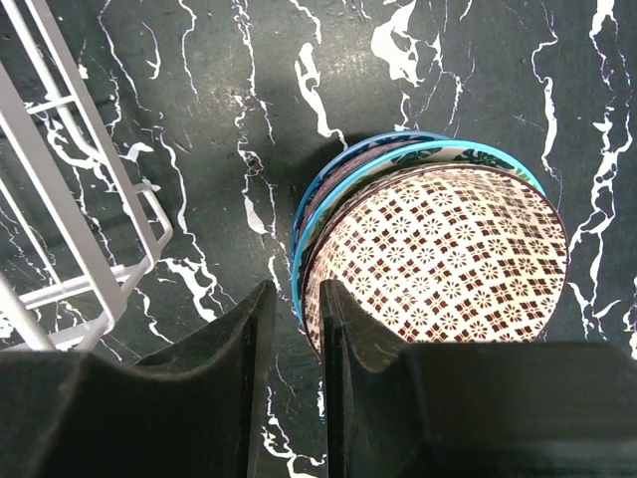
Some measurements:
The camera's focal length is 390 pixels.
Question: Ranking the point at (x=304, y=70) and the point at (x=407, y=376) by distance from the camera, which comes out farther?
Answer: the point at (x=304, y=70)

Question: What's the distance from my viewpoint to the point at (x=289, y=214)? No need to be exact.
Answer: 10 inches

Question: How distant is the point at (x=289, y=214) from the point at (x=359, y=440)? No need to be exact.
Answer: 8 inches

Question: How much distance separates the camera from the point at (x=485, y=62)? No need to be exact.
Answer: 9 inches

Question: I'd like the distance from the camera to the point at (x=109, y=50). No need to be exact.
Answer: 8 inches

